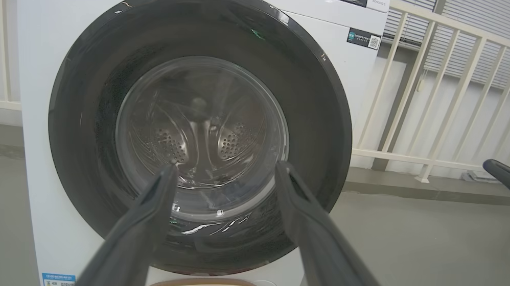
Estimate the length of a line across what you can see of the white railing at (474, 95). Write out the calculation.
True span: about 92.6 cm
Endpoints: (455, 168), (491, 32)
Apparent span = sqrt((491 - 455)^2 + (168 - 32)^2) = 141 px
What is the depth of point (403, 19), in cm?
139.4
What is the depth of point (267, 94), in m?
0.443
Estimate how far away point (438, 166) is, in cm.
184.2
